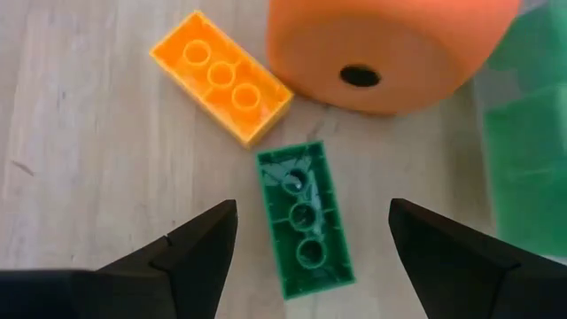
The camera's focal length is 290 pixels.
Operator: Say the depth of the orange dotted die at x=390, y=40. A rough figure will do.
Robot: 9 cm
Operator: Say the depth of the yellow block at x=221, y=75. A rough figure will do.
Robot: 14 cm
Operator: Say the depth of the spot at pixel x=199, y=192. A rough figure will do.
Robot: 15 cm
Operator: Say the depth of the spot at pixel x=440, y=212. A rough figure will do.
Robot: 15 cm
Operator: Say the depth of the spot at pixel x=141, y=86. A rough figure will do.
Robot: 15 cm
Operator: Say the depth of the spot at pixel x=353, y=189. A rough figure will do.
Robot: 15 cm
